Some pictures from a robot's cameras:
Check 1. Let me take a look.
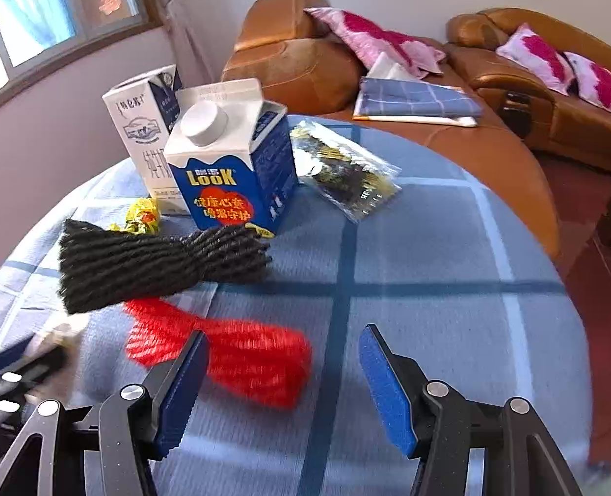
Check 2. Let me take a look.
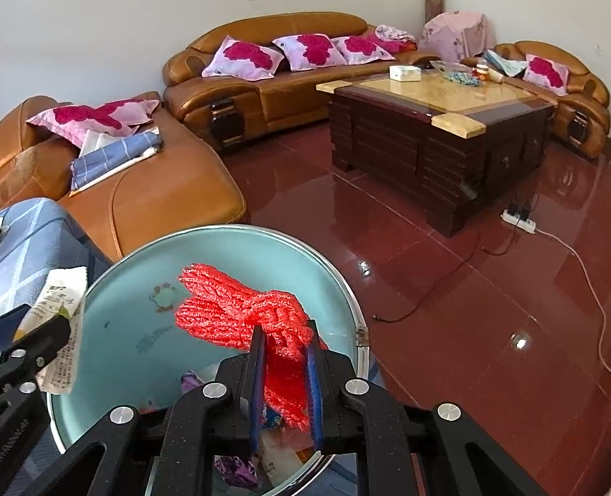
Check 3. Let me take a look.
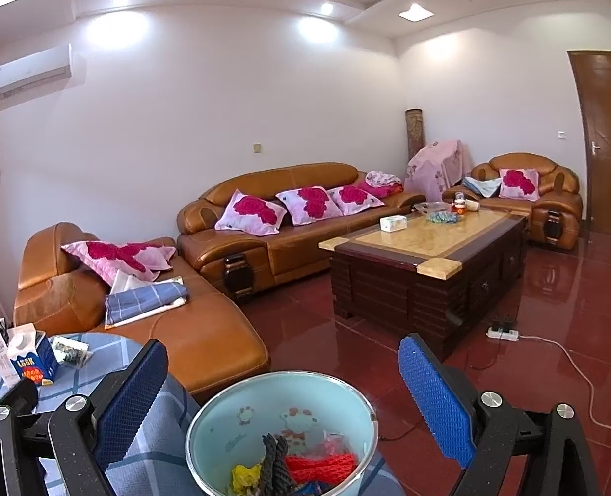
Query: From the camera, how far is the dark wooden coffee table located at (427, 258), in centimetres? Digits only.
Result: 119.0
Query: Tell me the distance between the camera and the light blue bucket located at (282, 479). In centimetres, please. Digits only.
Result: 30.2
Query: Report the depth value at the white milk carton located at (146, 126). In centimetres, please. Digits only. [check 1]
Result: 19.4
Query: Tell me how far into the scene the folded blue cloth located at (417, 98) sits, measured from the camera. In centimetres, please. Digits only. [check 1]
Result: 82.5
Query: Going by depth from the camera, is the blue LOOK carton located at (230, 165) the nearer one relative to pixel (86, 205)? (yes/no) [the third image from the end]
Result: yes
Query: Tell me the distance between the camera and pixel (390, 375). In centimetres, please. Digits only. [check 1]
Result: 8.4
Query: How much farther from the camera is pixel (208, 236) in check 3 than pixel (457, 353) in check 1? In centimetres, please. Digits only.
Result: 200.4
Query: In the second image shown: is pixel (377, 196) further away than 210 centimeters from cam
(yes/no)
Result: no
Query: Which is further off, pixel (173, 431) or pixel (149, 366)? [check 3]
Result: pixel (173, 431)
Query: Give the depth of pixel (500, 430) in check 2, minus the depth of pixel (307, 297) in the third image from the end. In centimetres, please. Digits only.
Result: 37.0
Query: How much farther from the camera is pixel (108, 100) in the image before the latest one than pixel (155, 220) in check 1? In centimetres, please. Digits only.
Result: 163.1
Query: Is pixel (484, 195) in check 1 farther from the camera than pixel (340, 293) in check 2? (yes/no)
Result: yes
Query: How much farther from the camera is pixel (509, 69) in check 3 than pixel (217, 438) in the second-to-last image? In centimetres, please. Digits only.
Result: 256.9
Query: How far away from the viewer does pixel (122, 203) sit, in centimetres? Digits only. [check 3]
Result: 230.1
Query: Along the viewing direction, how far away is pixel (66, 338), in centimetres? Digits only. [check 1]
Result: 15.6
